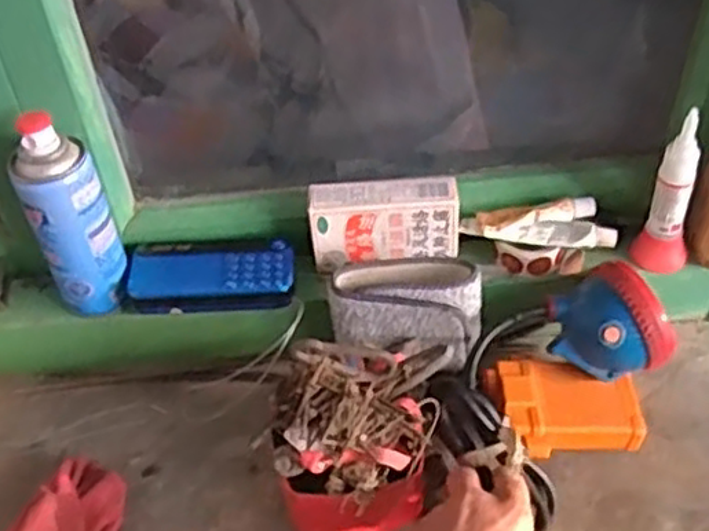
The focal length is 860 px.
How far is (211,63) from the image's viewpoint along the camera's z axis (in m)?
1.499

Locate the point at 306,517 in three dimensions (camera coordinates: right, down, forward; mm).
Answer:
(-32, 167, 568)

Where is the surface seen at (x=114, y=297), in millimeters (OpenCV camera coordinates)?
(-174, 23, 627)

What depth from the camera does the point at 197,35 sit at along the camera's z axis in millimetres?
1484

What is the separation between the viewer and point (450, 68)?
1.707 m

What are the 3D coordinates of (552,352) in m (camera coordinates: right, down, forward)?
(0.142, 0.062, 0.612)

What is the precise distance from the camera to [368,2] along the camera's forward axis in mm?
1852

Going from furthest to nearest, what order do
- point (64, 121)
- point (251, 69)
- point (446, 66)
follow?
point (446, 66) > point (251, 69) > point (64, 121)

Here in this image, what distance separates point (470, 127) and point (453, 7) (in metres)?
0.421

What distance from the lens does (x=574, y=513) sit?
0.579m

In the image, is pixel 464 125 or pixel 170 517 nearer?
pixel 170 517

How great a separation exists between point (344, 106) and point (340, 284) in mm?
1090

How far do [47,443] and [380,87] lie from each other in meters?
1.197

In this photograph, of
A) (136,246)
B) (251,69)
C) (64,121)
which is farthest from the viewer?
(251,69)

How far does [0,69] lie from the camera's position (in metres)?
0.549

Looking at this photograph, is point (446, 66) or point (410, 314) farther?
point (446, 66)

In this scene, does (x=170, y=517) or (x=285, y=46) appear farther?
(x=285, y=46)

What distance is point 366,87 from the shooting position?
5.549 feet

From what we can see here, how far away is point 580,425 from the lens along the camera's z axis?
1.916ft

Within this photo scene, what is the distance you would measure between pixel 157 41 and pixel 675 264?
110.4 cm

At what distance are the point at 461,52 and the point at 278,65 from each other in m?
0.387

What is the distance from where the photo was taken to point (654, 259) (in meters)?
0.626

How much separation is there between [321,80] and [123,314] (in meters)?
1.147
